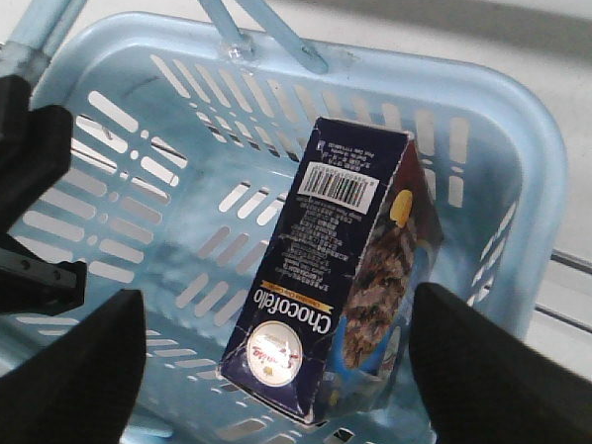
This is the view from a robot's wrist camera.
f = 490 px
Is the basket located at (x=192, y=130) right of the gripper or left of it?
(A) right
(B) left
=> B
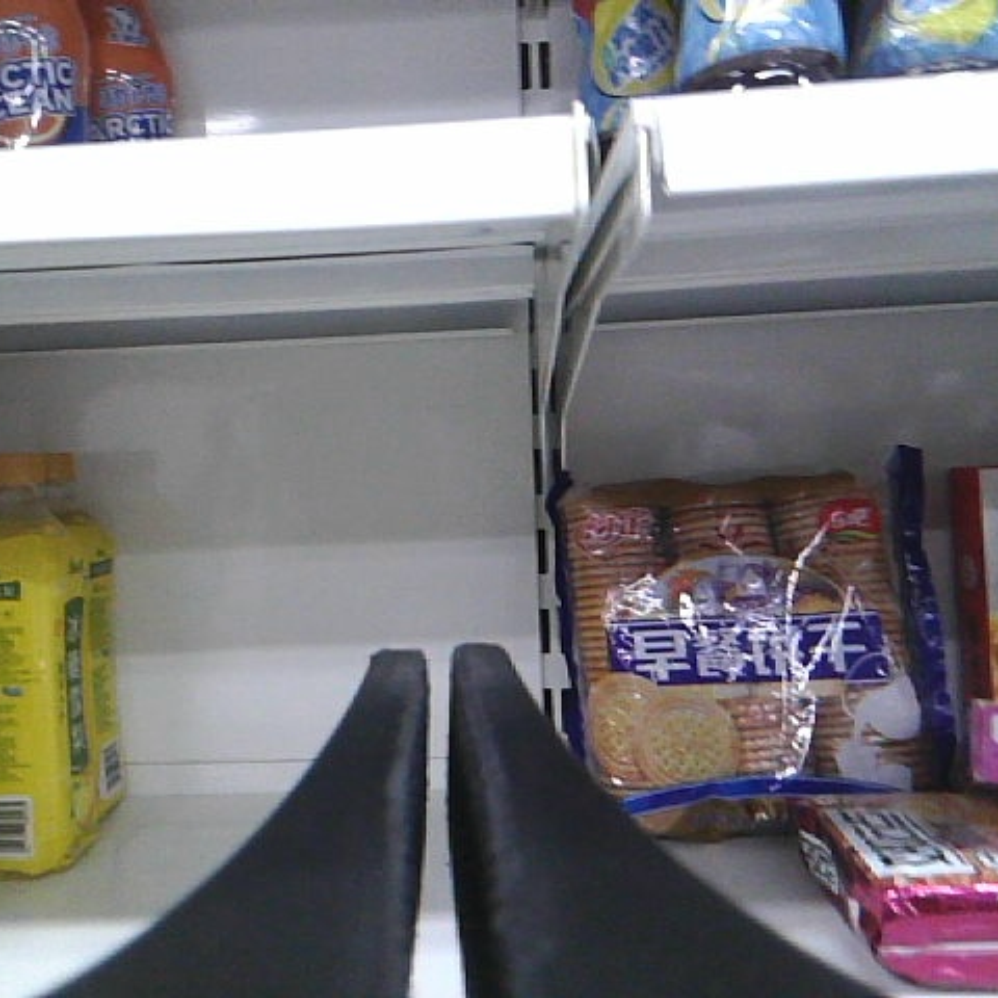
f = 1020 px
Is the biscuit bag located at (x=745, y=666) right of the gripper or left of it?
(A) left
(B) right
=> B
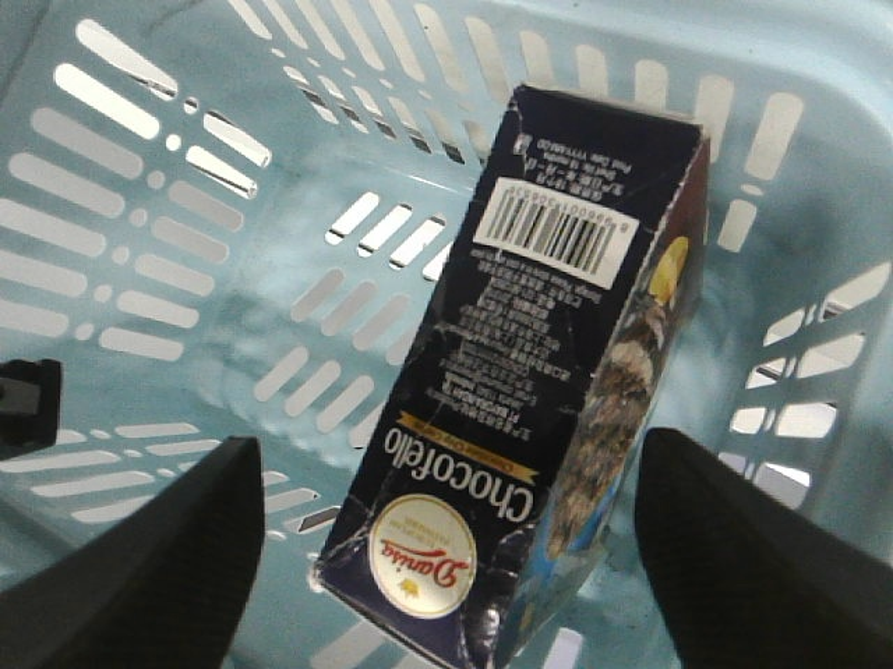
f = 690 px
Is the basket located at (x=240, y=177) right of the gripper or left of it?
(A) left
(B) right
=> A
